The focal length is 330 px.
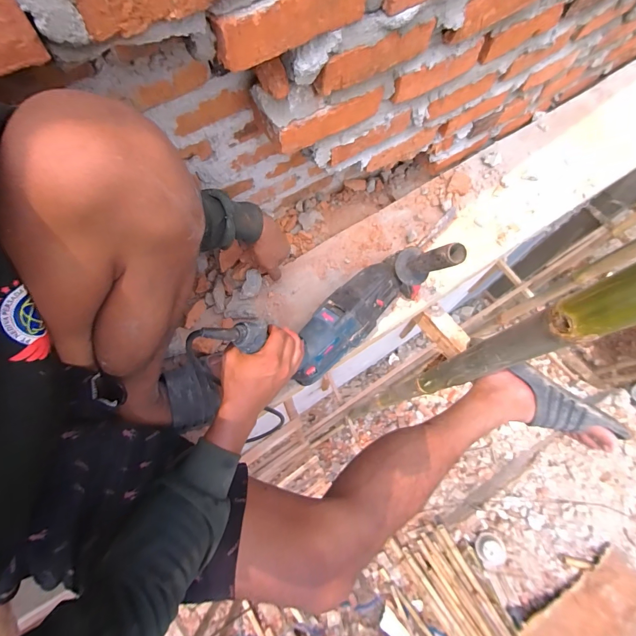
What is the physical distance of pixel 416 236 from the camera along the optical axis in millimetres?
687

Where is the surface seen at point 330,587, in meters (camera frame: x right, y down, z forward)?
(0.015, 0.318, 0.395)

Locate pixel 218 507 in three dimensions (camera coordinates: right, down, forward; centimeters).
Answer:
(-11.8, 22.4, 39.5)

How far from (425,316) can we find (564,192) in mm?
418

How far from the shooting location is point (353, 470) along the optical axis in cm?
51.2

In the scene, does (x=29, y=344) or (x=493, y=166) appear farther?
(x=493, y=166)

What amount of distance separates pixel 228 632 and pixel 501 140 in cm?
296.4

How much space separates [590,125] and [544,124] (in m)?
0.121

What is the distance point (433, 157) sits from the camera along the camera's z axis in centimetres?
73.4

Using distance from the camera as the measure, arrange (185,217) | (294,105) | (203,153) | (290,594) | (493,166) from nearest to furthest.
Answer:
(185,217)
(290,594)
(294,105)
(203,153)
(493,166)

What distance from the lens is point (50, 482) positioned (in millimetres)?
379

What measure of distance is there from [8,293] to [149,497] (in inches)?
11.37

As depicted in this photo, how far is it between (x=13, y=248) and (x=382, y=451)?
0.502 meters

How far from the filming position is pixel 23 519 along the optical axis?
14.28 inches

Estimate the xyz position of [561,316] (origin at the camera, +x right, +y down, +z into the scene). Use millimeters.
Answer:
(271, -2, 371)

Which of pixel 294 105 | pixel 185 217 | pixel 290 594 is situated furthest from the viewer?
pixel 294 105

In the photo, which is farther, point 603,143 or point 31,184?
point 603,143

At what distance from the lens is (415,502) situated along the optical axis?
0.486 meters

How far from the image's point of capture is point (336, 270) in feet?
2.226

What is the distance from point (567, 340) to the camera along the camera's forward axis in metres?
0.380

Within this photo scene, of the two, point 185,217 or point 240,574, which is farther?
point 240,574

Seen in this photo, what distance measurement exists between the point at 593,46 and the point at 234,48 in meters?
0.834

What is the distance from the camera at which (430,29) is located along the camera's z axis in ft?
1.385
